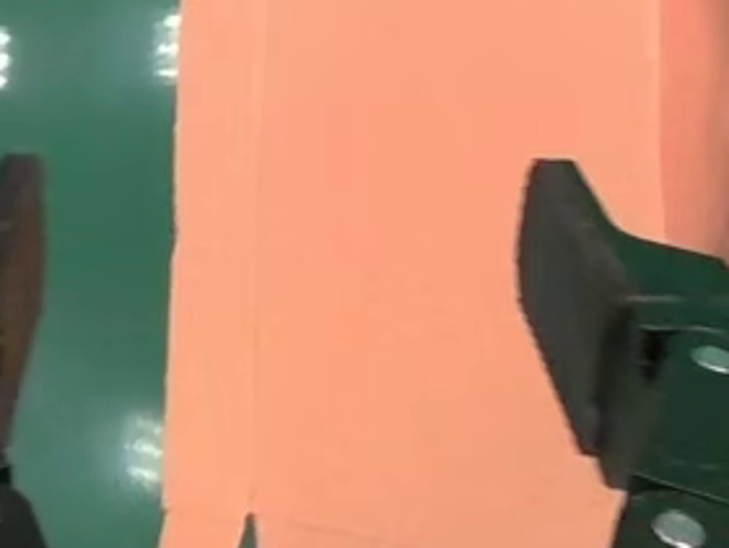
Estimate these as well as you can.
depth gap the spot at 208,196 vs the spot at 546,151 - 115 millimeters
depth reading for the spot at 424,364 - 425 millimeters
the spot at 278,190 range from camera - 476 millimeters
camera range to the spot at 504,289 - 402 millimeters
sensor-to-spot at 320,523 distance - 459 millimeters
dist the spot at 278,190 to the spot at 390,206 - 62 millimeters
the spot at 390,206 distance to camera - 436 millimeters
